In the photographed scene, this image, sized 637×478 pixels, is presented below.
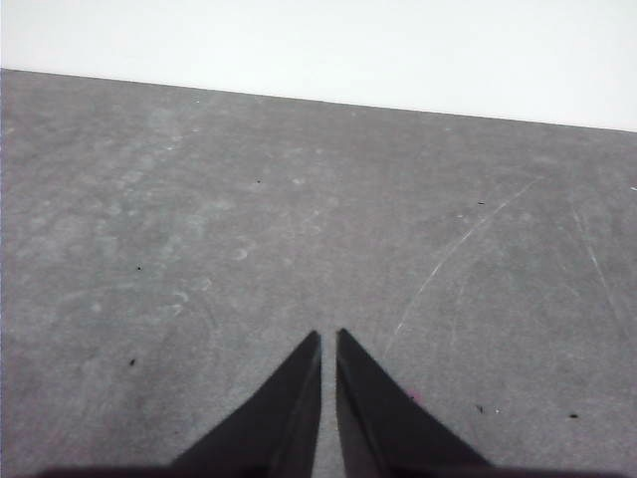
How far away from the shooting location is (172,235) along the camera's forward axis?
36.1cm

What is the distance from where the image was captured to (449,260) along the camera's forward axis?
0.366 meters

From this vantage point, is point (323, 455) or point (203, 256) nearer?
point (323, 455)

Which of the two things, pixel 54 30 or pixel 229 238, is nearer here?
pixel 229 238

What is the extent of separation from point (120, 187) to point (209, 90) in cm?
32.1

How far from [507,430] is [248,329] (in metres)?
0.158

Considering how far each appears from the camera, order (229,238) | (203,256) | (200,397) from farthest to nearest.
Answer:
(229,238) > (203,256) > (200,397)

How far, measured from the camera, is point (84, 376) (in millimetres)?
243

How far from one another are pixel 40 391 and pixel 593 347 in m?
0.331

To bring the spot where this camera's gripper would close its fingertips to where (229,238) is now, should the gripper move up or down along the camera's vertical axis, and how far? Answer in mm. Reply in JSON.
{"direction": "up", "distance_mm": 29}

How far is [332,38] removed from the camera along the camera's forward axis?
63.6 centimetres

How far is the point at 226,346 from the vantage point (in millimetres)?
271

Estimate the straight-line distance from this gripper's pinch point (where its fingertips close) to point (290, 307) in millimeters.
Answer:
184

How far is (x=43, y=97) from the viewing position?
1.944 ft

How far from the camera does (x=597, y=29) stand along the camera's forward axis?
0.611 metres

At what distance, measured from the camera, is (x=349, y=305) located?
1.020 ft

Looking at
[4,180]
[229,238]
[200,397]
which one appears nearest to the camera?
[200,397]

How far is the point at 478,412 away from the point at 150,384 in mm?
179

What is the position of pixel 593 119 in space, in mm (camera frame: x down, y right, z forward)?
(-179, 402, 679)

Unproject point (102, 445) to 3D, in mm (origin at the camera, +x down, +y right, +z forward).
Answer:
(98, -106, 213)

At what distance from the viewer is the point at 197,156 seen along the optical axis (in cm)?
48.7

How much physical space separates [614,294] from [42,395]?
388mm

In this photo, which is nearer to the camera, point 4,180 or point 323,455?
point 323,455

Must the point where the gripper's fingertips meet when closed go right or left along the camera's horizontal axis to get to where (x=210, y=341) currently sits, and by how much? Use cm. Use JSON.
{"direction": "left", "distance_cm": 7.1}

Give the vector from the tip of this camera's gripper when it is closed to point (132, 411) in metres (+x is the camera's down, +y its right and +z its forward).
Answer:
(0.059, -0.099, 0.106)

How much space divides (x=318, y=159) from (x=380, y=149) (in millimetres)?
87

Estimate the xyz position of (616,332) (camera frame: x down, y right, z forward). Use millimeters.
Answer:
(65, 200, 311)
